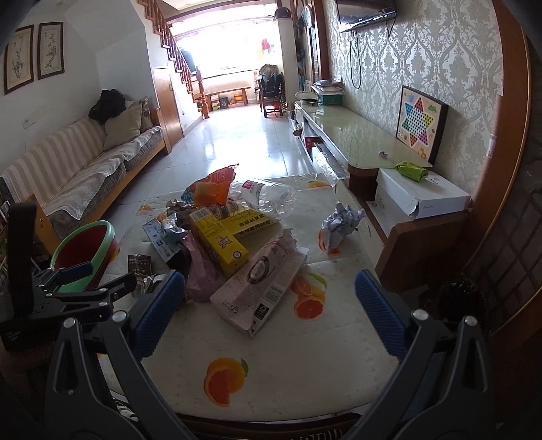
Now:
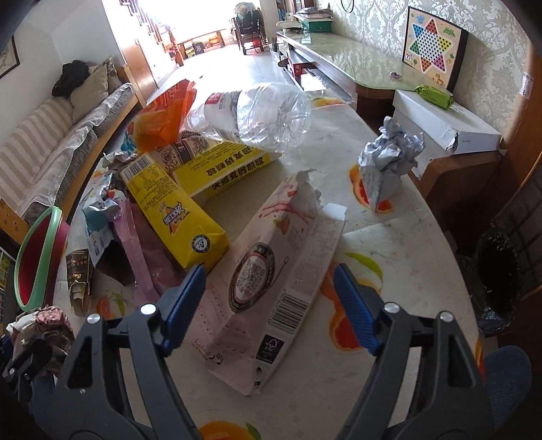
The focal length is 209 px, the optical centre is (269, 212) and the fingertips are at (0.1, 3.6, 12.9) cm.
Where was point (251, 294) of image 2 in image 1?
[257, 276]
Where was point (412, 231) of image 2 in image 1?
[350, 265]
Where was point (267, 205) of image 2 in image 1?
[269, 242]
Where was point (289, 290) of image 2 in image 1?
[274, 283]
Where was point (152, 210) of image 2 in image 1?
[212, 237]
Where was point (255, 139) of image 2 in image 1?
[266, 210]
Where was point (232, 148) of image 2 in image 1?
[253, 213]
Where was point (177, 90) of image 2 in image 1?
[226, 174]
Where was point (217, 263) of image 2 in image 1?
[241, 266]
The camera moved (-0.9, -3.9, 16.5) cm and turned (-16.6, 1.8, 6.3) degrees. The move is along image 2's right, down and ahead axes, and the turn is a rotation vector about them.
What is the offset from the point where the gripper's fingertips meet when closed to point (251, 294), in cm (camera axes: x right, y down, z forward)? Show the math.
Same point in image 1: (257, 276)
Lens distortion: small
Without the rotation = (257, 276) rotated by (16.6, -1.8, -6.3) degrees = (255, 215)
Parallax in y = 215 - 294 = -79 px
Pixels from centre = 215 - 212 = 3 px
Depth = (focal length * move down - pixels from centre * move ahead) / parallax = (209 * (-3.9) - 3 * 16.5) / (-79) = (-815.1 - 49.5) / (-79) = -864.6 / (-79) = 10.9 cm
Right of the camera ≈ -1.0 cm
Down from the camera ≈ 4.6 cm
Offset = (right, down, depth) - fingertips = (-1.0, 4.6, 10.9) - (0.1, 3.6, 12.9) = (-1.1, 1.0, -2.0) cm
Between the fingers? yes
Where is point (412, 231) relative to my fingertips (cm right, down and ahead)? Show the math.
Same point in image 1: (350, 265)
Lens distortion: too large to triangulate
Depth ≈ 16.0 cm
Right of the camera ≈ 13.3 cm
Down from the camera ≈ 1.8 cm
Offset = (right, down, depth) - fingertips = (13.3, 1.8, 16.0) - (0.1, 3.6, 12.9) = (13.2, -1.8, 3.1) cm
Between the fingers? no
